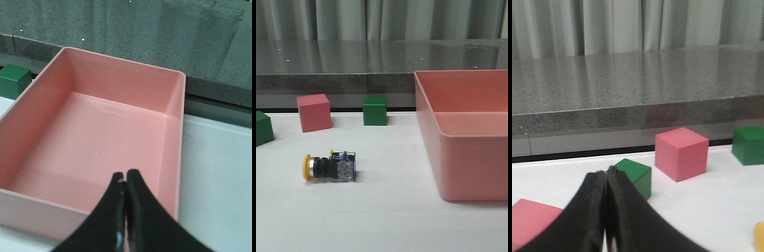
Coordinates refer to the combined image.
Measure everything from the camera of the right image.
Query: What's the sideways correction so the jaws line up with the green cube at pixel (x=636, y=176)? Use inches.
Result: About 1.8 in to the right, I think.
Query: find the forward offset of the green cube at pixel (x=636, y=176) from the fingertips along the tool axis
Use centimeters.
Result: 24.9 cm along the approach axis.
